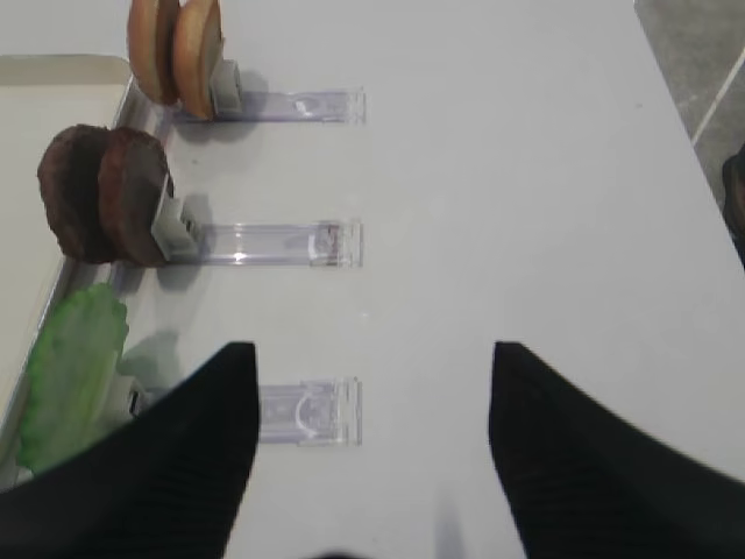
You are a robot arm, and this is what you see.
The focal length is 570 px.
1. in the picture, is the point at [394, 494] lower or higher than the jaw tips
Lower.
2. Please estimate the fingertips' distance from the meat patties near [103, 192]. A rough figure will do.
~0.27 m.
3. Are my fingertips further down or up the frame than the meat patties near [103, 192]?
Down.
